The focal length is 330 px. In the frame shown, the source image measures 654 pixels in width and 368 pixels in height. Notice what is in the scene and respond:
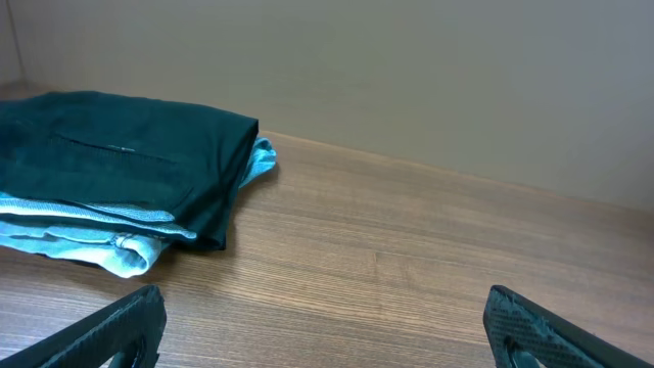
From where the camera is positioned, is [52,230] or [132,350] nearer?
[132,350]

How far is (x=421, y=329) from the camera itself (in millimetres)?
306

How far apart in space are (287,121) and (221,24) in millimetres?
187

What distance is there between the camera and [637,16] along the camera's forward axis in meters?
0.484

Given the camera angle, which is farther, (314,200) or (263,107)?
(263,107)

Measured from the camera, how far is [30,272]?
27.0 cm

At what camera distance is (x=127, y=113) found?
395 mm

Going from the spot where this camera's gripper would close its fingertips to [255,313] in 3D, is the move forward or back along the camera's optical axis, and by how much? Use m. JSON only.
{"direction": "forward", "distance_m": 0.188}

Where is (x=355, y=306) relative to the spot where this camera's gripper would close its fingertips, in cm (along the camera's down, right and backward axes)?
(8.1, 2.6, -21.8)

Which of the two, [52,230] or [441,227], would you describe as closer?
[52,230]

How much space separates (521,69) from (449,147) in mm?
169

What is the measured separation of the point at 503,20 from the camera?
494mm

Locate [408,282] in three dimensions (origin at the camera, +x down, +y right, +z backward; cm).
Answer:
(10.5, 8.6, -35.5)

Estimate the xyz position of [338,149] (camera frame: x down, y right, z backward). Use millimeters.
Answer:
(-64, 19, -607)

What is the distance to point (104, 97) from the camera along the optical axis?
42.2 cm

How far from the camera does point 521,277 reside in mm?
402

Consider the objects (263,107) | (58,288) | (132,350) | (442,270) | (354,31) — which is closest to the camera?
(132,350)

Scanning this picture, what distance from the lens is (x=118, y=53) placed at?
55.4 cm

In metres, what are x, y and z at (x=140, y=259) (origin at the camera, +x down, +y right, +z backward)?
(0.062, -0.156, -0.274)

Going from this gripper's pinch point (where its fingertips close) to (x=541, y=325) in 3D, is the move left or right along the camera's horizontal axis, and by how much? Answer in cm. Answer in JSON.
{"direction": "right", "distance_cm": 4.7}

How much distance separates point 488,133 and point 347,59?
0.285m

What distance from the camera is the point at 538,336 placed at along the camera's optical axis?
2.84 inches

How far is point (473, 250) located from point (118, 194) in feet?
1.314

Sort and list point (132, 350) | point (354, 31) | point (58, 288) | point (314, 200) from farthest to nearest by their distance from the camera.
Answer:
point (354, 31) > point (314, 200) > point (58, 288) > point (132, 350)

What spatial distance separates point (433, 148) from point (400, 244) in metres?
0.274

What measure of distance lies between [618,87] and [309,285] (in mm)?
597

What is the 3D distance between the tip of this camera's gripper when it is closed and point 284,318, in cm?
21.0
